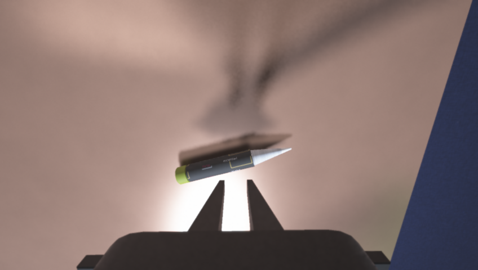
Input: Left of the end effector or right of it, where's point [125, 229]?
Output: left
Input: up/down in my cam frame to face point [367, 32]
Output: up
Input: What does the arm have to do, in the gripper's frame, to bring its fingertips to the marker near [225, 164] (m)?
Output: 0.010 left / 0.001 up / 0.031 forward
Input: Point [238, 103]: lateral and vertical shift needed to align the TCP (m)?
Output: 0.002 right / 0.055 up
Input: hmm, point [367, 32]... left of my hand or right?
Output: right
